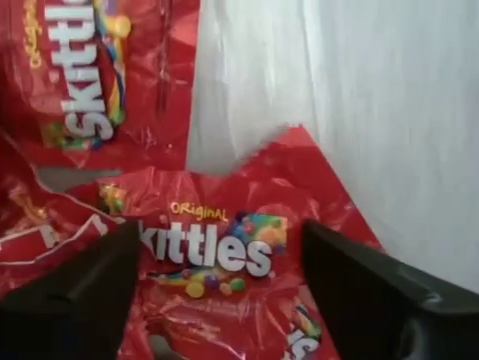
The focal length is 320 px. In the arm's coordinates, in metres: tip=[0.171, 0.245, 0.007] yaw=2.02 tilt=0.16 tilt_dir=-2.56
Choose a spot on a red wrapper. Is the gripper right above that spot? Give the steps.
Red wrapper: pixel (93, 59)
Spot straight below the gripper: (226, 235)
Offset right in the image ~ -0.042 m
Offset up in the image ~ 0.057 m
Image right, in the arm's axes = (cos(yaw), sin(yaw)) = (cos(2.02), sin(2.02)) = (-0.434, 0.901)
Image up, in the arm's axes = (-sin(yaw), cos(yaw)) = (-0.901, -0.434)
Move = offset right * image right + offset up * image up = -0.042 * (-0.434, 0.901) + 0.057 * (-0.901, -0.434) = (-0.033, -0.063) m
New position = tip + move = (0.171, 0.245) + (-0.033, -0.063) = (0.138, 0.182) m
Distance to move = sqrt((-0.033)**2 + (-0.063)**2) = 0.071 m
Lined up (within 0.02 m)? 0.071 >= 0.02, so no
